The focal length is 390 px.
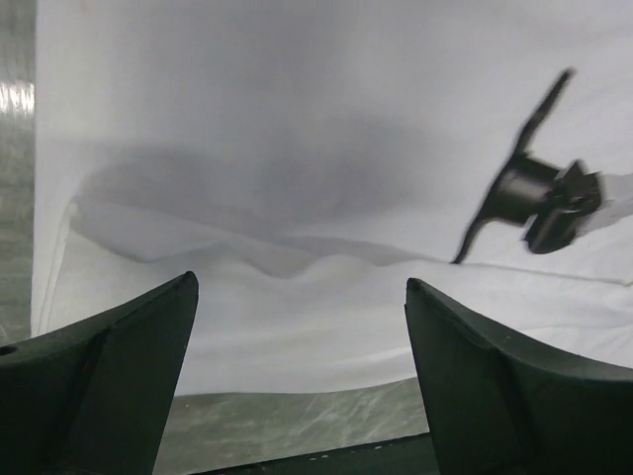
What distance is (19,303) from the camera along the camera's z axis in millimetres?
159

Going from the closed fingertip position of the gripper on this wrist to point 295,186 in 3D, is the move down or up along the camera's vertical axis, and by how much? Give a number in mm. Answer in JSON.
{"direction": "up", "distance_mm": 41}

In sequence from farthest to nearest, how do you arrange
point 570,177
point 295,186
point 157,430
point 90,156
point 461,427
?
point 570,177, point 295,186, point 90,156, point 157,430, point 461,427

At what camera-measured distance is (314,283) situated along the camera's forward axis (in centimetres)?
20.5

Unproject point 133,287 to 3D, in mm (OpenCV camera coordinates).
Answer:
(-81, 21, 172)

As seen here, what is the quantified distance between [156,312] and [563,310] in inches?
12.41

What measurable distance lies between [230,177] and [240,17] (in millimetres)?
58

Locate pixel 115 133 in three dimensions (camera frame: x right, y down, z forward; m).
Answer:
(-0.070, -0.037, 0.134)

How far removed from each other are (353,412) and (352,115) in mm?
228

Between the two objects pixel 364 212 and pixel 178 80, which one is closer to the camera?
pixel 178 80

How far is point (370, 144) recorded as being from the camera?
16.8 centimetres

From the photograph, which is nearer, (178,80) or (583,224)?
(178,80)

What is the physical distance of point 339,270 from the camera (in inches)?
8.07

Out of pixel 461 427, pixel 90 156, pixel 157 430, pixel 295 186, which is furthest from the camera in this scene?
pixel 295 186

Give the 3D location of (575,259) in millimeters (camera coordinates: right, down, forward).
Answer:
(184, 14, 271)

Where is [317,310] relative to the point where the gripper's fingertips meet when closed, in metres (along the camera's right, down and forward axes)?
(0.008, 0.022, 0.068)

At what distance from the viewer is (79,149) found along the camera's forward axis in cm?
13.4

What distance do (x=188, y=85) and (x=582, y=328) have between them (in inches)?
14.48

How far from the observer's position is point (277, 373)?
239 millimetres

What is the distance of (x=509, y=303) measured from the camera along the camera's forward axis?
0.277 meters

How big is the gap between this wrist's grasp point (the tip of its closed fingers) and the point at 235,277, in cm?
4.9

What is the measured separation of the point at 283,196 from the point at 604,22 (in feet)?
0.531

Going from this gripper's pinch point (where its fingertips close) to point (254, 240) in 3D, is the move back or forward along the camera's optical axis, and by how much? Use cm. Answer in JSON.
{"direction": "forward", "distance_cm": 2.8}

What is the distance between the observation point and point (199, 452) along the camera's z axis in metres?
0.262

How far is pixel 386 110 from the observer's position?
0.161m

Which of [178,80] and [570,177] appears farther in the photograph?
[570,177]

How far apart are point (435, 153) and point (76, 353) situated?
0.528 ft
